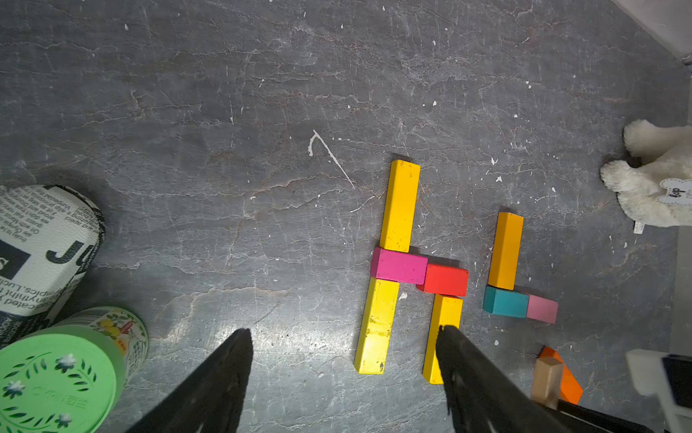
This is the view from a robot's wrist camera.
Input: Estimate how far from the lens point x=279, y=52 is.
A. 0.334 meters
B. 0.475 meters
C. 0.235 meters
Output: C
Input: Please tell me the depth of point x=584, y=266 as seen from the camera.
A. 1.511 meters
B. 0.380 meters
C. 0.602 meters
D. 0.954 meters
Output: B
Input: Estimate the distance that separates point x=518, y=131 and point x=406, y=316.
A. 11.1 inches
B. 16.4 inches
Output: A
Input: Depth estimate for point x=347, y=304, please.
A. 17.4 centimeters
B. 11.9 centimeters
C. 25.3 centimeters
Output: C
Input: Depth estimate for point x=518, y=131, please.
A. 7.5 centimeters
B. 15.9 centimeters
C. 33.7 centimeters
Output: C
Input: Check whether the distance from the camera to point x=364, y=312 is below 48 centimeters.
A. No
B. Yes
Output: B
